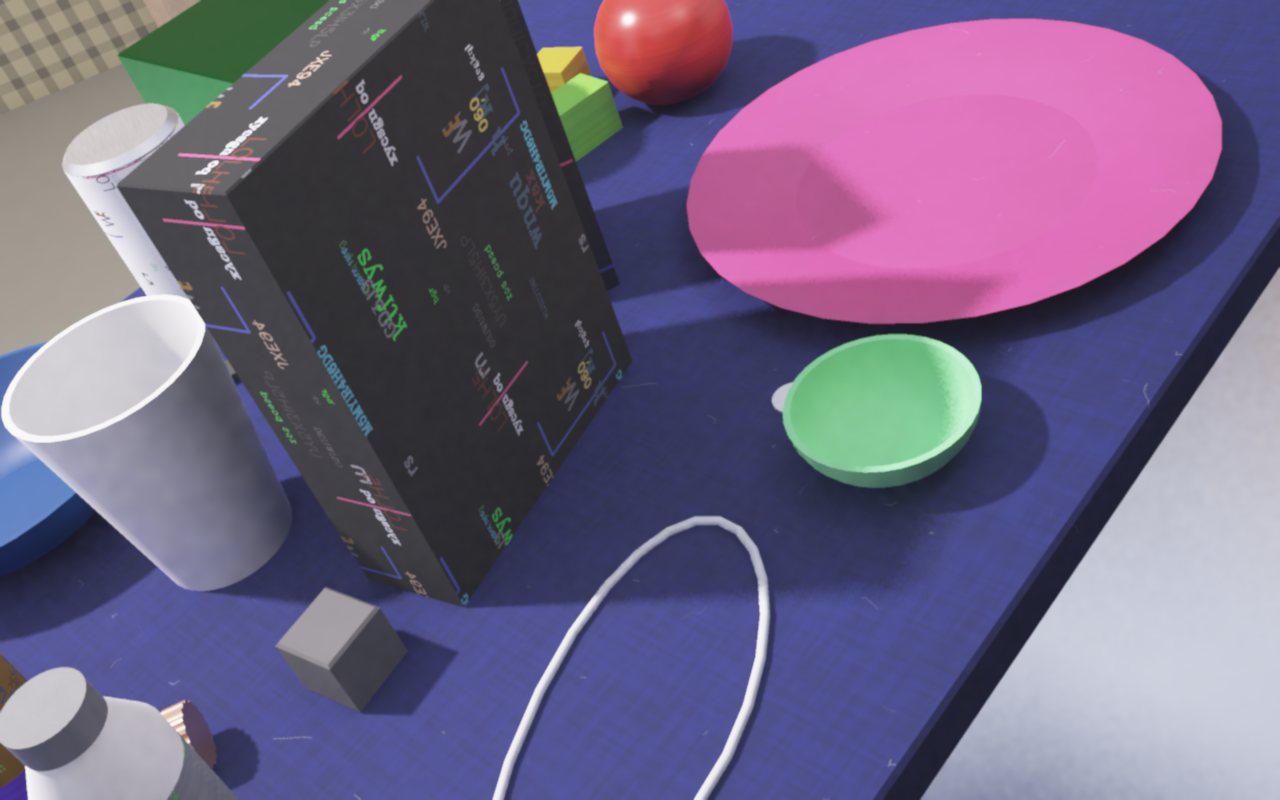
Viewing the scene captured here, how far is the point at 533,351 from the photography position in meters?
0.56

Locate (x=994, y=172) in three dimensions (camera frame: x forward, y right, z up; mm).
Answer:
(657, 179, 115)

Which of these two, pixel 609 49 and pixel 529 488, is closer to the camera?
pixel 529 488

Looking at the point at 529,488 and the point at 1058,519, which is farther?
the point at 529,488

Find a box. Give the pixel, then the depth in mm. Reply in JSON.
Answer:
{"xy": [394, 277], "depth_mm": 479}

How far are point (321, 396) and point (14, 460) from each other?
32.7 centimetres

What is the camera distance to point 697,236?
0.66 meters

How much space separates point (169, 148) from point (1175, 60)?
49.1cm

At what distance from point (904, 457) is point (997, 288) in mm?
99

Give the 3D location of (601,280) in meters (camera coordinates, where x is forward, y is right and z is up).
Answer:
(0.598, -0.018, 0.055)

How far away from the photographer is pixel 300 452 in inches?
20.17

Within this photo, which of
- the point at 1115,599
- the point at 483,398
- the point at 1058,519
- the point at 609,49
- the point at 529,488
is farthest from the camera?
the point at 1115,599

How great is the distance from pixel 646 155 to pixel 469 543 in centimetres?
31.5

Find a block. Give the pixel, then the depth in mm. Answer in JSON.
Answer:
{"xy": [342, 648], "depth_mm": 503}

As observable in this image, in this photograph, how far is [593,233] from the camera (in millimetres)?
657

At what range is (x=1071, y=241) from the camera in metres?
0.59

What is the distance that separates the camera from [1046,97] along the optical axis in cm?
69.0

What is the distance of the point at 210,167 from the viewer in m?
0.42

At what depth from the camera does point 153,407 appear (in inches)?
20.43
